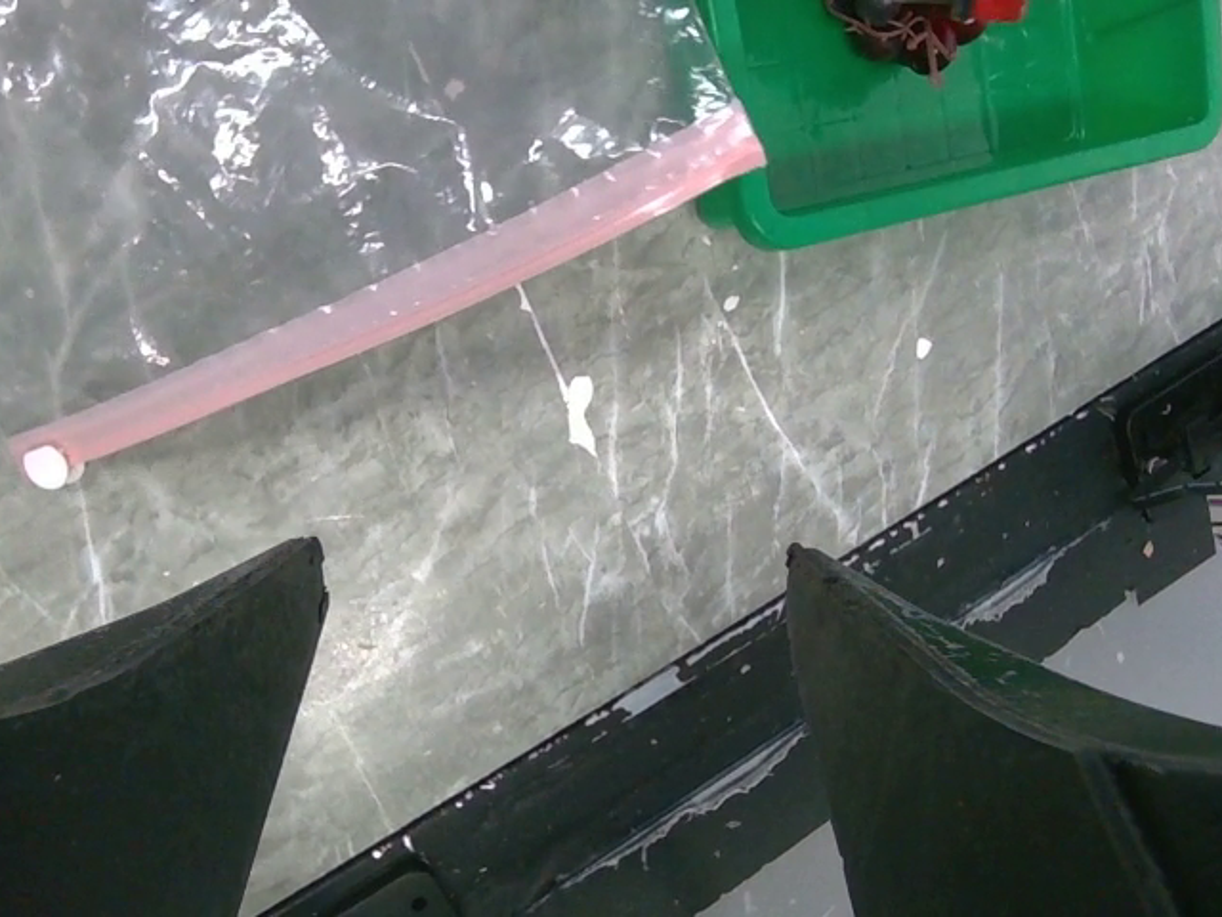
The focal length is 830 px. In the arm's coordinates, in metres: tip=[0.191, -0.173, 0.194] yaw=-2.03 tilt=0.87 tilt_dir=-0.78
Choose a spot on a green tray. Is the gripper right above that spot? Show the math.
Green tray: at (1083, 94)
Going straight down, the gripper lands at: (402, 473)
Error right in the image ≈ 0.329 m
Error up in the image ≈ 0.184 m
Image right, in the arm's axes = (cos(yaw), sin(yaw)) = (cos(-2.03), sin(-2.03)) = (-0.443, -0.896)
Image up, in the arm's axes = (-sin(yaw), cos(yaw)) = (0.896, -0.443)
Move = error right × image right + error up × image up = 0.329 × (-0.443, -0.896) + 0.184 × (0.896, -0.443) = (0.019, -0.376) m
Target = tip + move = (0.191, -0.173) + (0.019, -0.376) = (0.210, -0.549) m
Length of the move = √(0.019² + (-0.376)²) = 0.376 m
Lined up (within 0.02 m)? 0.376 ≥ 0.02, so no
